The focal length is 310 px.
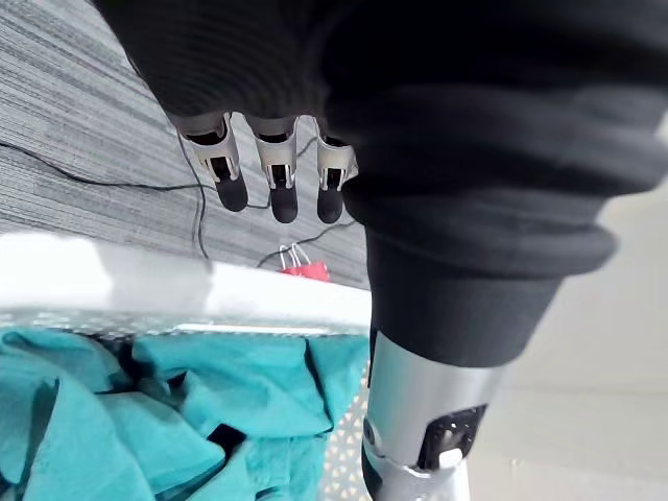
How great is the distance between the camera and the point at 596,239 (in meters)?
0.054

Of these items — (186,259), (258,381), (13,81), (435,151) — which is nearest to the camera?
(435,151)

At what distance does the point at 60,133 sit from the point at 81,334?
644mm

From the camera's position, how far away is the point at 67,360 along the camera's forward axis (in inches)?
4.31

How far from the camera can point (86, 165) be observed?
571 millimetres

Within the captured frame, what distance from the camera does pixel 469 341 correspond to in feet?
0.175

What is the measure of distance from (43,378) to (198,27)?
115mm

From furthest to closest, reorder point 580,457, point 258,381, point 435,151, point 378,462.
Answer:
point 580,457 → point 258,381 → point 378,462 → point 435,151

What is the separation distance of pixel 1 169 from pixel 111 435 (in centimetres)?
63.2

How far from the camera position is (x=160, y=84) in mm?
80

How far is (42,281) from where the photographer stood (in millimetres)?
70

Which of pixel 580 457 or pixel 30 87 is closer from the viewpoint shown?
pixel 580 457

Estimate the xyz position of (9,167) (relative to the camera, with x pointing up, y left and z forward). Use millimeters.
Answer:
(149, 529, 496)

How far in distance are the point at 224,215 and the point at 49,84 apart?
0.374 metres

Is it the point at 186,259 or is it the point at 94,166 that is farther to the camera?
the point at 94,166

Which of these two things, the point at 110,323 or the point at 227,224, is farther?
the point at 227,224

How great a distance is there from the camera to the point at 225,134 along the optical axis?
0.411ft

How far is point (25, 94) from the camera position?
52.4 centimetres

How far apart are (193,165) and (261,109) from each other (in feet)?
2.426

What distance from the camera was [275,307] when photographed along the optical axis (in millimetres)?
110

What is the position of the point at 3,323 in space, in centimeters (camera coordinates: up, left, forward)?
(-1.6, 8.8, 8.1)

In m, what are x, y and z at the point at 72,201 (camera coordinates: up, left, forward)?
(0.102, 0.467, 0.547)
